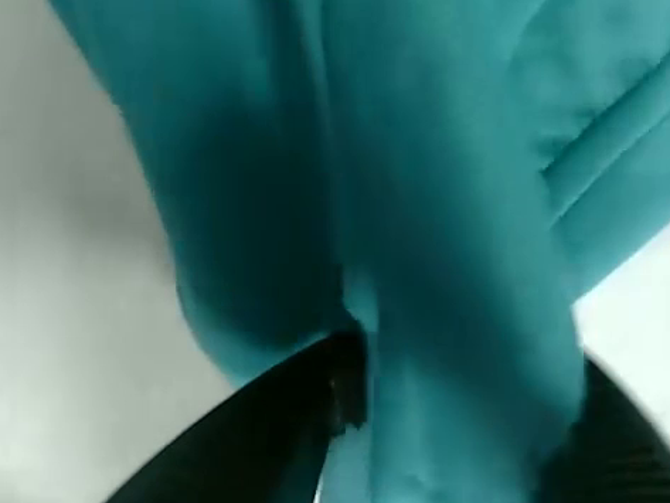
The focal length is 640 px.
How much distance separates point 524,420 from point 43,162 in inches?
4.19

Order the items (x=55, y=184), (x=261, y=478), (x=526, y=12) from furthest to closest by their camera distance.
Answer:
(x=55, y=184), (x=526, y=12), (x=261, y=478)

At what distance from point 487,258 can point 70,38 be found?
3.44 inches

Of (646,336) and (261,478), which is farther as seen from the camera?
(646,336)

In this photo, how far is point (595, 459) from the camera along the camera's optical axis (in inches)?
3.54

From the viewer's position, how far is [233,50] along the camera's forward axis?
116 mm

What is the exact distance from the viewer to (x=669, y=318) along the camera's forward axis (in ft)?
0.460

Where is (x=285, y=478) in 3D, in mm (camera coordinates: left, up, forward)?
(7, -32, 92)

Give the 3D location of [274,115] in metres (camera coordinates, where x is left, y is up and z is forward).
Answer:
(0.011, 0.025, 0.121)

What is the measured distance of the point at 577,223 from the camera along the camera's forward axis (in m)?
0.126

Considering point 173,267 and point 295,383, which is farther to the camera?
point 173,267

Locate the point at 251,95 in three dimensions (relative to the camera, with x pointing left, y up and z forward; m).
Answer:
(0.015, 0.029, 0.119)

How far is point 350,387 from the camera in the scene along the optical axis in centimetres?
12.2

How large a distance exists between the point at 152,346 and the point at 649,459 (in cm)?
10.8

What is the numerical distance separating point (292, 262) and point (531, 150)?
5.2 cm

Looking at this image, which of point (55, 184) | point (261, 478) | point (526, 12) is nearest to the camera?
point (261, 478)

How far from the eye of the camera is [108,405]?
0.161m

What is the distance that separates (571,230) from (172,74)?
8.2 centimetres

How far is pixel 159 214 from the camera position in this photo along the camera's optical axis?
5.30 inches

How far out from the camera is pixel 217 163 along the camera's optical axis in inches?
4.92

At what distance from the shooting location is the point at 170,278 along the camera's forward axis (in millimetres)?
145

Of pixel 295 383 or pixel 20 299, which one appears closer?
pixel 295 383

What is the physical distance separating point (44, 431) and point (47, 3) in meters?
0.102
